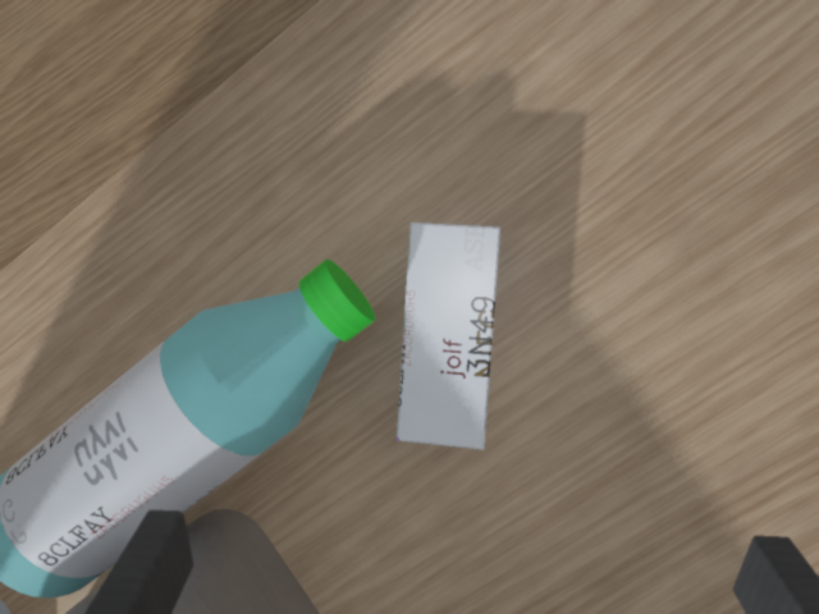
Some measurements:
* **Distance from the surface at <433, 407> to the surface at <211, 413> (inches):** 3 inches
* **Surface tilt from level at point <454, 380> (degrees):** 0°
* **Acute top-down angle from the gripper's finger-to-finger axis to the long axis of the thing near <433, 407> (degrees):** 88°
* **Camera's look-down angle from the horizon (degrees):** 82°
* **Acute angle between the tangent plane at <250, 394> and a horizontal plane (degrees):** 34°
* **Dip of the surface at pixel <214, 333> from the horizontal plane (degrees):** 43°
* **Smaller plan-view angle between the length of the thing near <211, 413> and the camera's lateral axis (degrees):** 38°
